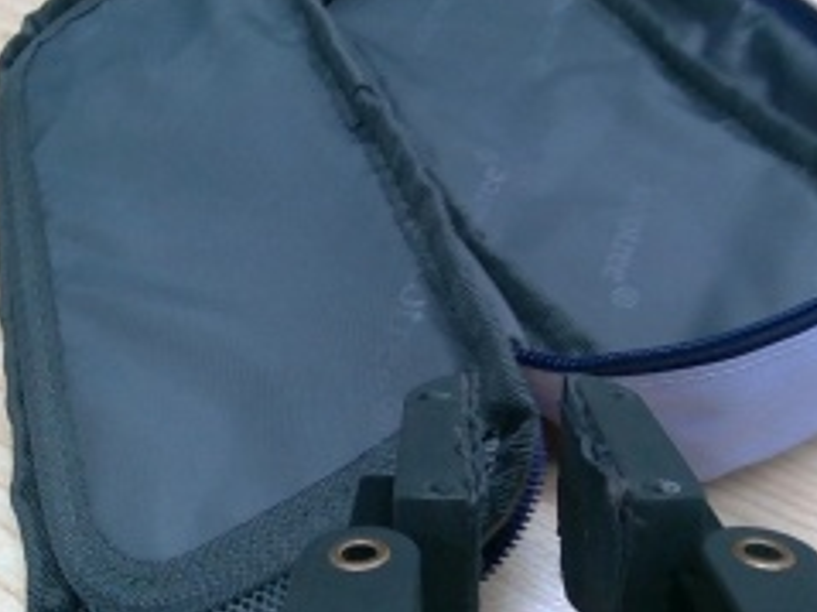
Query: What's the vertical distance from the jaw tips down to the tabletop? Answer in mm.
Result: 49 millimeters
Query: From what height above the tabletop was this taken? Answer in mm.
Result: 146 millimeters
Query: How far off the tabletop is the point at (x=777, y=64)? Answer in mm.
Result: 19 millimeters
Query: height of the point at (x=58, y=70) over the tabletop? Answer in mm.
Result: 0 millimeters
